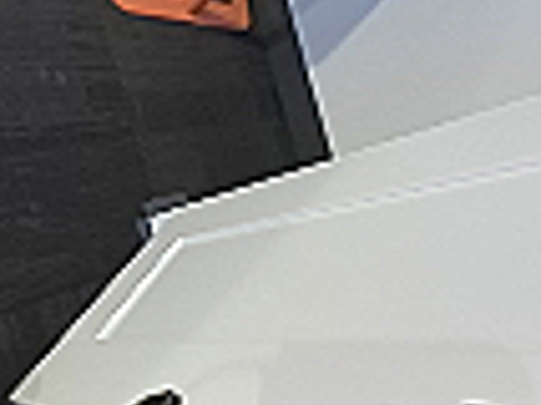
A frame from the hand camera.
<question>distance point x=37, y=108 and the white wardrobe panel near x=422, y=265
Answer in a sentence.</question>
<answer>The segment joining point x=37, y=108 and the white wardrobe panel near x=422, y=265 has a length of 63.0 cm.</answer>
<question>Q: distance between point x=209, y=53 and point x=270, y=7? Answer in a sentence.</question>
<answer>As the crow flies, point x=209, y=53 to point x=270, y=7 is 25.3 cm.</answer>
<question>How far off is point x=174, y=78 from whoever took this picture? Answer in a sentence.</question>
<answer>Along the camera's viewing axis, point x=174, y=78 is 92.5 cm out.</answer>
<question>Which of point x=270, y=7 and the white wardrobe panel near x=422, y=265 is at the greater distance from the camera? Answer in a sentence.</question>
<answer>Out of point x=270, y=7 and the white wardrobe panel near x=422, y=265, the one further from the camera is point x=270, y=7.</answer>
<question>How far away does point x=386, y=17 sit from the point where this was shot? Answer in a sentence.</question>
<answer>In this image, the depth of point x=386, y=17 is roughly 101.7 cm.</answer>
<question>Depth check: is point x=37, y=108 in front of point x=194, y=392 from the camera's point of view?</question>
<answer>no</answer>
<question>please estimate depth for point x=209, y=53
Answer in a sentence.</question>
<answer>In camera coordinates, point x=209, y=53 has a depth of 101.6 cm.</answer>
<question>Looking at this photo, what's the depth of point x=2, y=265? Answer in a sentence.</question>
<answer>Point x=2, y=265 appears at a camera distance of 62.2 cm.</answer>
